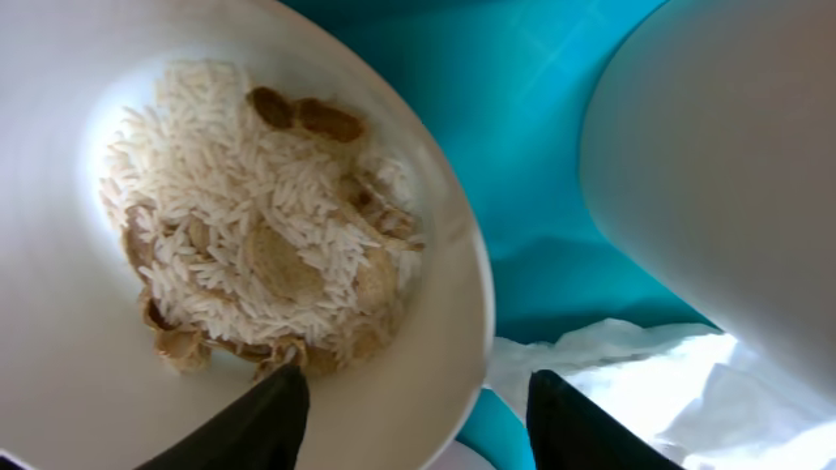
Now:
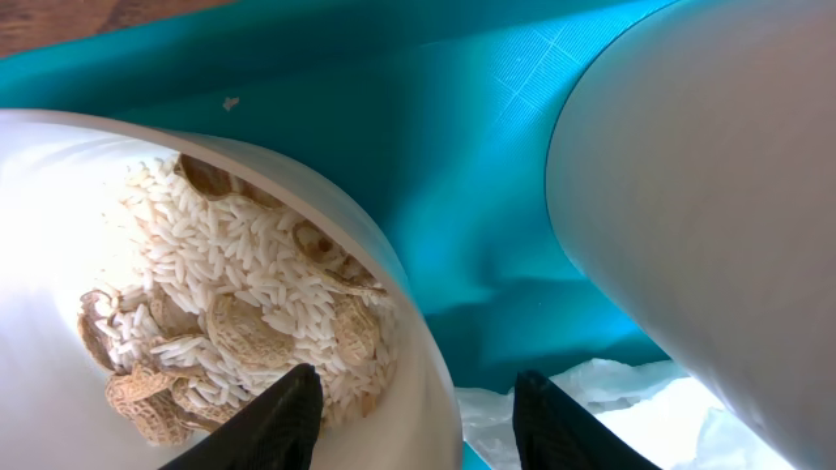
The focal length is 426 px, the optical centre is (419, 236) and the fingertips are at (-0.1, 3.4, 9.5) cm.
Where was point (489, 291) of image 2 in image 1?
[514, 249]
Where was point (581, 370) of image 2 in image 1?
[596, 328]
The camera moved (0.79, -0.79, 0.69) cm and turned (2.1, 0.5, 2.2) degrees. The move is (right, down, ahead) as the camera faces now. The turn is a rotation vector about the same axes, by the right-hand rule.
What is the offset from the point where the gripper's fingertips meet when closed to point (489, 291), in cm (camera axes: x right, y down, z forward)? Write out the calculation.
In image 1: (514, 249)
Lens distortion: small
Without the rotation = (514, 249) rotated by (-2.1, -0.5, -2.2) degrees = (511, 261)
Shift in y = 261 − 291 = -30 px
Pixels from centre = 261 − 236 = 25 px
Depth = (focal length × move down − pixels from centre × move ahead) / shift = (426 × (-0.79) − 25 × 0.69) / (-30) = (-336.54 − 17.25) / (-30) = -353.79 / (-30) = 11.8 cm
Right of the camera = (x − centre x) × depth / focal length = (489 − 419) × 11.8 / 426 = 1.9 cm
Down from the camera = (y − centre y) × depth / focal length = (291 − 236) × 11.8 / 426 = 1.5 cm
From the fingertips = (right, down, depth) − fingertips = (1.9, 1.5, 11.8) − (-0.1, 3.4, 9.5) = (2.0, -1.9, 2.3) cm
Between the fingers? no
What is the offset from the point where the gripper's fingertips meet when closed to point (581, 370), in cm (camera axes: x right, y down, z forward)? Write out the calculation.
In image 1: (596, 328)
Lens distortion: small
Without the rotation = (596, 328) rotated by (-2.1, -0.5, -2.2) degrees = (597, 337)
Shift in y = 337 − 370 = -33 px
Pixels from centre = 337 − 236 = 101 px
Depth = (focal length × move down − pixels from centre × move ahead) / shift = (426 × (-0.79) − 101 × 0.69) / (-33) = (-336.54 − 69.69) / (-33) = -406.23 / (-33) = 12.3 cm
Right of the camera = (x − centre x) × depth / focal length = (581 − 419) × 12.3 / 426 = 4.7 cm
Down from the camera = (y − centre y) × depth / focal length = (370 − 236) × 12.3 / 426 = 3.9 cm
From the fingertips = (right, down, depth) − fingertips = (4.7, 3.9, 12.3) − (-0.1, 3.4, 9.5) = (4.8, 0.5, 2.8) cm
Between the fingers? no
